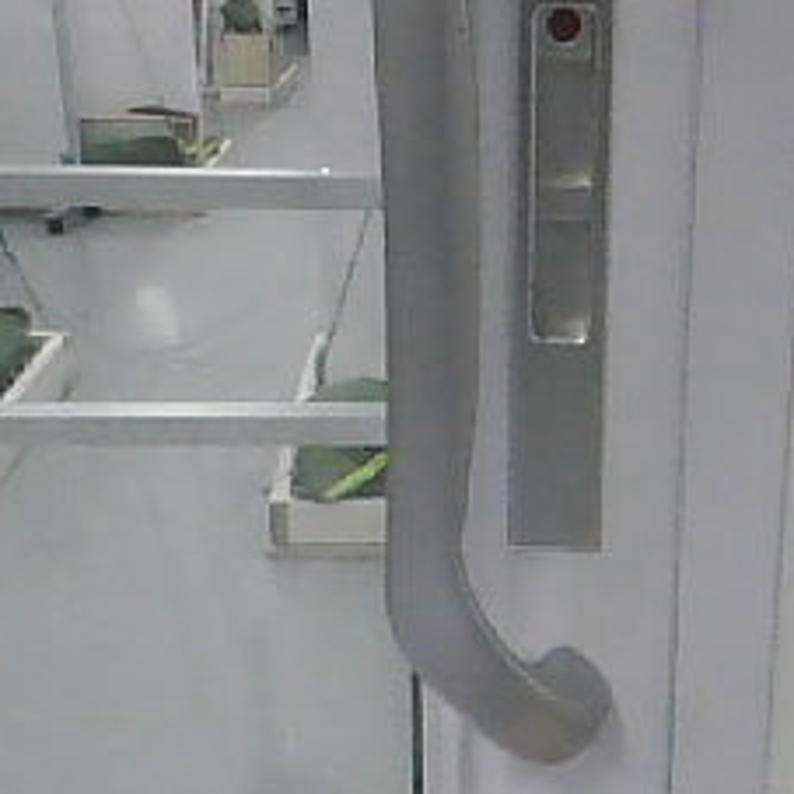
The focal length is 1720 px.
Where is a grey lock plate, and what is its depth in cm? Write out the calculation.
Pixel: (557, 211)
Opposite edges: (522, 205), (606, 206)
Apparent size = √((606 − 522)² + (206 − 205)²) = 84 px
Actual size ≈ 2.3 cm
Distance = focal length × actual size / apparent size = 1720 × 2.3 / 84 = 47.1 cm
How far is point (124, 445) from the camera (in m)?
0.595
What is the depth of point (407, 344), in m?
0.443
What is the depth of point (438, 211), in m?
0.428
